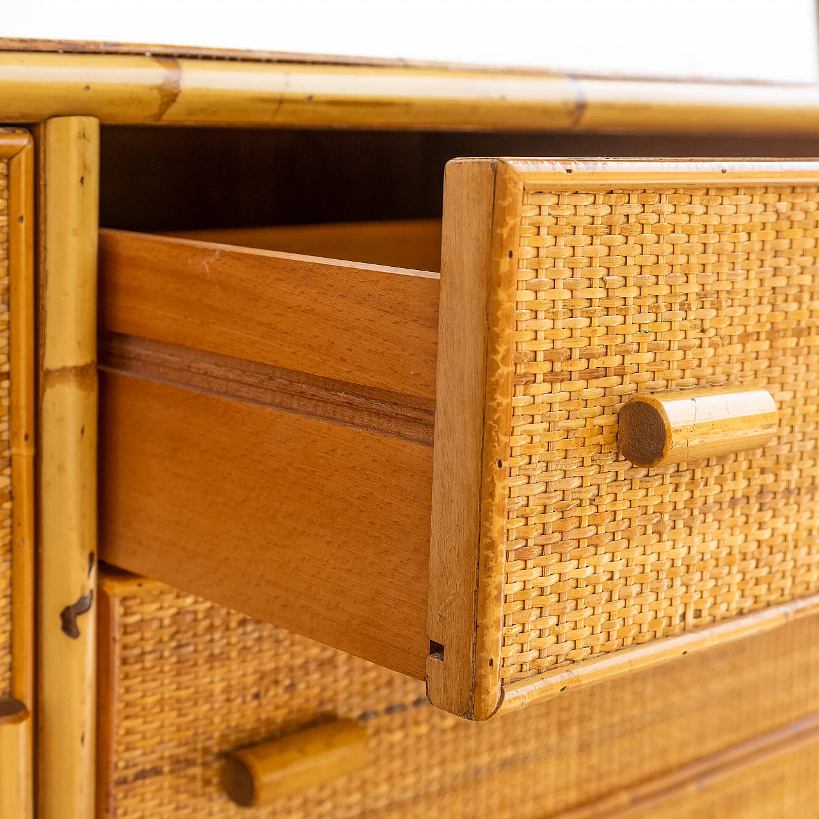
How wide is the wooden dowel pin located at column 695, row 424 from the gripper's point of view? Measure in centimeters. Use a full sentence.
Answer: The real-world width of the wooden dowel pin located at column 695, row 424 is close to 2.1 cm.
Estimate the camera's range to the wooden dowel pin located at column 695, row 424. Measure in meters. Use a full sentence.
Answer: Seen from the camera, the wooden dowel pin located at column 695, row 424 lies at a depth of 0.492 m.
